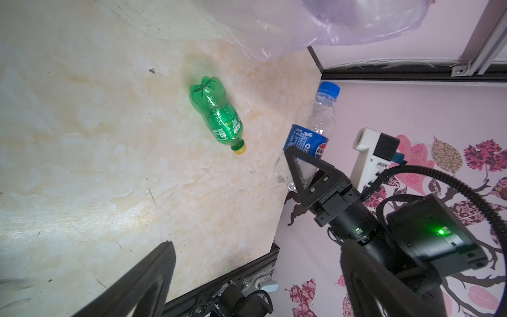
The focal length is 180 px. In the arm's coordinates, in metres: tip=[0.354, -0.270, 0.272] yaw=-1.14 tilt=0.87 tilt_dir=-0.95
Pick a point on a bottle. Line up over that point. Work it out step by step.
Bottle: pixel (212, 105)
Spot straight below the gripper: (115, 149)
Error right in the image ≈ 0.134 m
Error up in the image ≈ 0.053 m
Image right, in the arm's axes = (cos(yaw), sin(yaw)) = (cos(-1.14), sin(-1.14)) = (0.418, -0.909)
Image up, in the arm's axes = (-sin(yaw), cos(yaw)) = (0.909, 0.418)
Move = error right · image right + error up · image up = 0.134 · (0.418, -0.909) + 0.053 · (0.909, 0.418) = (0.104, -0.100) m
New position = tip + move = (0.354, -0.270) + (0.104, -0.100) = (0.458, -0.370) m
Distance to move = √(0.104² + (-0.100)²) = 0.144 m
Lined up to begin with (within 0.02 m)? 0.144 ≥ 0.02, so no
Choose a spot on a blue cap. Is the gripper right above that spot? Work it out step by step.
Blue cap: pixel (328, 88)
Spot straight below the gripper: (115, 149)
Error right in the image ≈ 0.214 m
Error up in the image ≈ 0.077 m
Image right, in the arm's axes = (cos(yaw), sin(yaw)) = (cos(-1.14), sin(-1.14)) = (0.418, -0.909)
Image up, in the arm's axes = (-sin(yaw), cos(yaw)) = (0.909, 0.418)
Move = error right · image right + error up · image up = 0.214 · (0.418, -0.909) + 0.077 · (0.909, 0.418) = (0.159, -0.162) m
New position = tip + move = (0.354, -0.270) + (0.159, -0.162) = (0.513, -0.432) m
Distance to move = √(0.159² + (-0.162)²) = 0.227 m
Lined up (within 0.02 m)? 0.227 ≥ 0.02, so no
